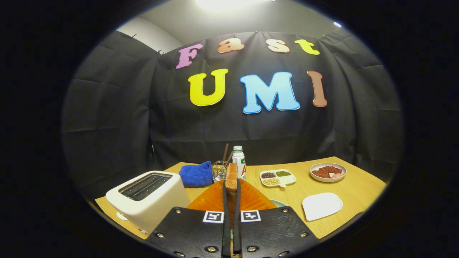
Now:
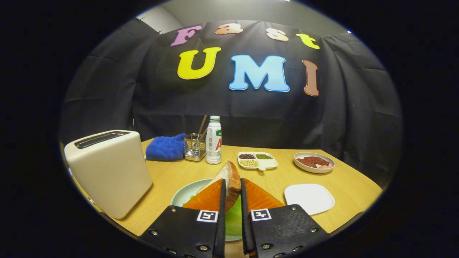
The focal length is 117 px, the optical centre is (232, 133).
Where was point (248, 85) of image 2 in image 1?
[261, 108]
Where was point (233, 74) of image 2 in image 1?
[245, 97]
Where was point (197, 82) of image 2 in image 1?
[211, 108]
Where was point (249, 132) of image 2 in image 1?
[267, 151]
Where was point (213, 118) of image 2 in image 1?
[236, 149]
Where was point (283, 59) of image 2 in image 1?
[289, 74]
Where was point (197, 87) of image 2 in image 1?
[212, 113]
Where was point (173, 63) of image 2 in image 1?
[183, 88]
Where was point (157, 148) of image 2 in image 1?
[188, 177]
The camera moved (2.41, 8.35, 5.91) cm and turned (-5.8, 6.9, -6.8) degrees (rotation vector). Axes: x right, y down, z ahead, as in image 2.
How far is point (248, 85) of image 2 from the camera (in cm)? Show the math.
Same point in image 1: (261, 108)
Lens distortion: too large to triangulate
Estimated depth ≈ 63.2 cm
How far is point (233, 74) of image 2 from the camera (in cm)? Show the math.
Same point in image 1: (245, 97)
Lens distortion: too large to triangulate
Estimated depth ≈ 63.4 cm
